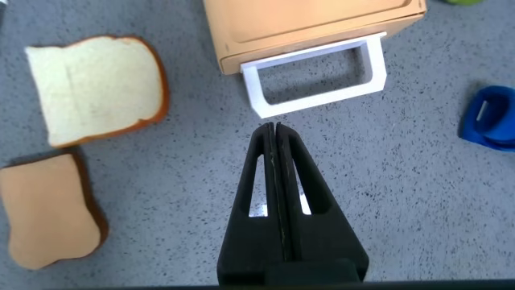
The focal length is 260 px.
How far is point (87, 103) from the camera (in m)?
0.276
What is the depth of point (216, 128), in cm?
30.6
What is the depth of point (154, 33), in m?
0.296
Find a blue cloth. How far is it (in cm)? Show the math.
Pixel: (491, 119)
Edge pixels: (486, 87), (486, 146)
Size in pixels = 146 - 87 = 59 px
Real size ≈ 7.0 cm
Distance = focal length · real size / size in pixels = 260 · 7.0 / 59 = 30.8 cm
